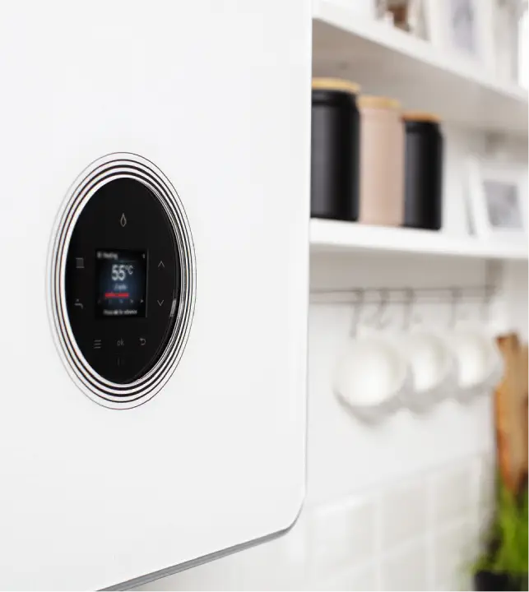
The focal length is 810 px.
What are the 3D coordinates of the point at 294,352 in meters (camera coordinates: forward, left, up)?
(0.67, -0.02, -0.05)

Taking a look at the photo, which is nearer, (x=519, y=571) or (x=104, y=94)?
(x=104, y=94)

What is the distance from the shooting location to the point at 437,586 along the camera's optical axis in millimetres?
1541

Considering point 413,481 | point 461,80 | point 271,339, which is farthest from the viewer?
point 413,481

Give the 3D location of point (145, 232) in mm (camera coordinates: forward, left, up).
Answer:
(545, 80, 43)

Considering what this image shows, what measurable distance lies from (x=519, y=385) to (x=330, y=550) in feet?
2.06

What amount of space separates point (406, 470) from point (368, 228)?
0.62 m

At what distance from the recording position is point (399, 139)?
112 centimetres

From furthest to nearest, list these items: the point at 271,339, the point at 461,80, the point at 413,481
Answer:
1. the point at 413,481
2. the point at 461,80
3. the point at 271,339

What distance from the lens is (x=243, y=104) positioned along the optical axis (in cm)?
61

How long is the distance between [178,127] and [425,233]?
0.64m

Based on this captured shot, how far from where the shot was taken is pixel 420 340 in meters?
1.44

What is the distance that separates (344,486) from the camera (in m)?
1.32

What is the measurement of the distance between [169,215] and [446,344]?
100 cm

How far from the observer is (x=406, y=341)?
4.66ft

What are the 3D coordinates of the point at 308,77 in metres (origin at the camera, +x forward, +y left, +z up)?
(0.69, -0.04, 0.19)

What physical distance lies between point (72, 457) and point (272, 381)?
0.20 meters

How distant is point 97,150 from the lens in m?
0.50

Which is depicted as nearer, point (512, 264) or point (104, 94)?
point (104, 94)

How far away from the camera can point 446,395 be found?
56.1 inches

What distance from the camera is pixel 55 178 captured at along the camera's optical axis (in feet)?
1.56

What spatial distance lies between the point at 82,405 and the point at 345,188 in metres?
0.58

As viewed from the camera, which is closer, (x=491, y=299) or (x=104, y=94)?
(x=104, y=94)
